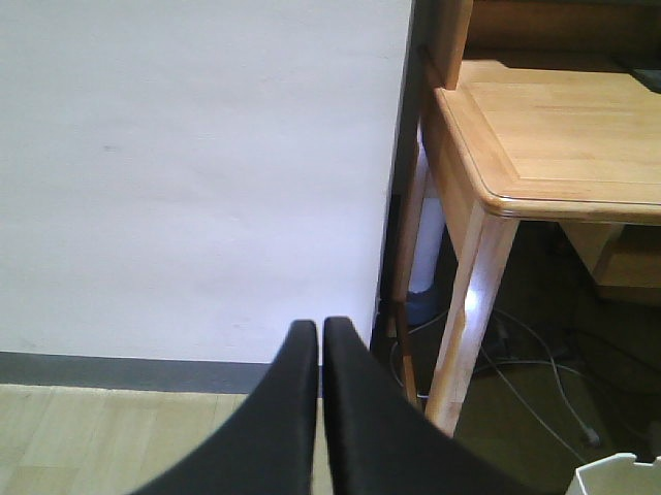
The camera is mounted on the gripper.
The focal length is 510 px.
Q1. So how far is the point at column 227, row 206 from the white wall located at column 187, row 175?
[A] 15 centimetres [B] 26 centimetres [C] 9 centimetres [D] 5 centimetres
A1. [C] 9 centimetres

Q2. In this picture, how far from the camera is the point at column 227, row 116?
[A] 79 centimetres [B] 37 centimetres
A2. [A] 79 centimetres

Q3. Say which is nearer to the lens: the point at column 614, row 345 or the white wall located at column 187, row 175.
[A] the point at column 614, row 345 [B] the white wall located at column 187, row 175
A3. [B] the white wall located at column 187, row 175

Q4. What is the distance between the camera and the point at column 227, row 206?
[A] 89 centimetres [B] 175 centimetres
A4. [A] 89 centimetres

